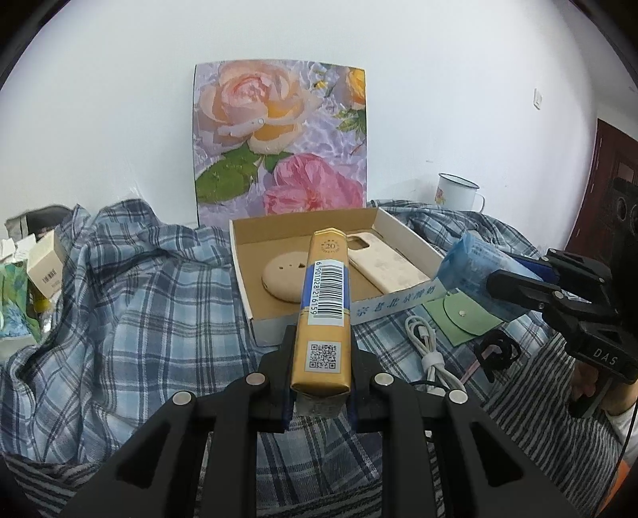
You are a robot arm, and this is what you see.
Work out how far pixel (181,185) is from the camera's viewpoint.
37 cm.

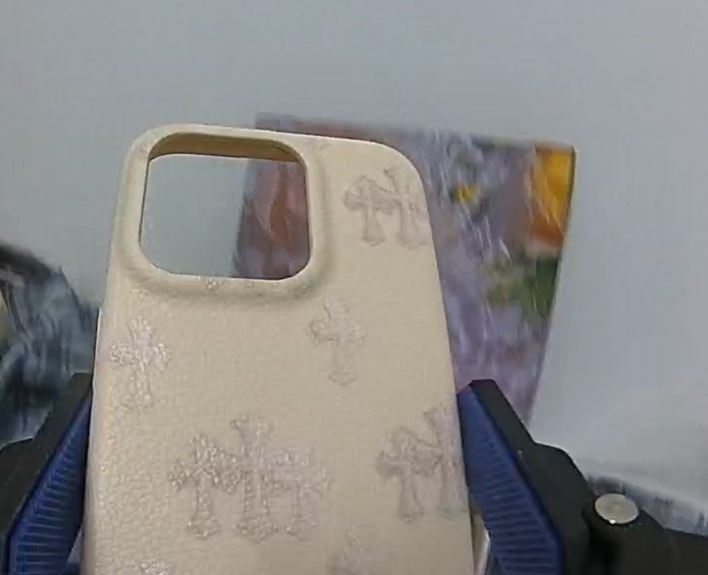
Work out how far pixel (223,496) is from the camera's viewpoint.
9 cm.

